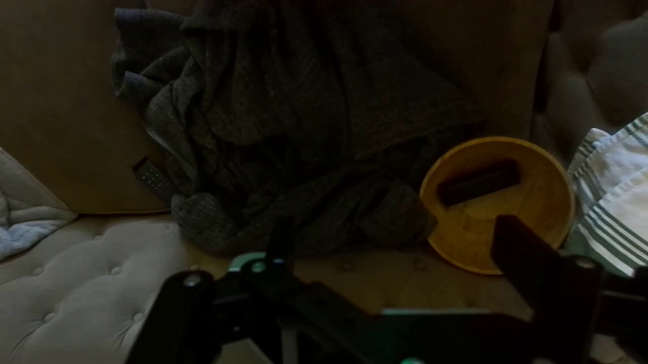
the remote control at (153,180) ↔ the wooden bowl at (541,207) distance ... 812 mm
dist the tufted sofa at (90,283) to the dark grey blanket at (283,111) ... 527 mm
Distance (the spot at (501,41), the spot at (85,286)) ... 966 mm
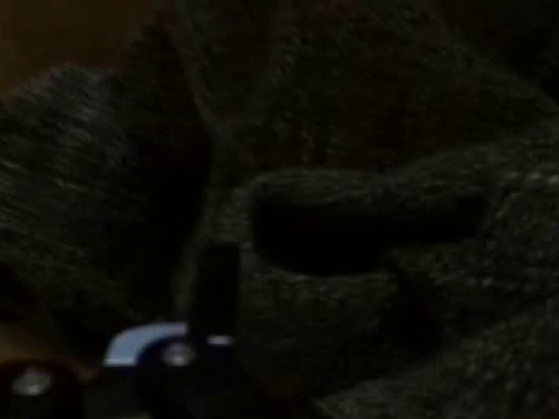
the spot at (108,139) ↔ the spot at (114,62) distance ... 56 mm
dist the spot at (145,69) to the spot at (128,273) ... 89 mm
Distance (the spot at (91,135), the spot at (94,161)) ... 11 mm
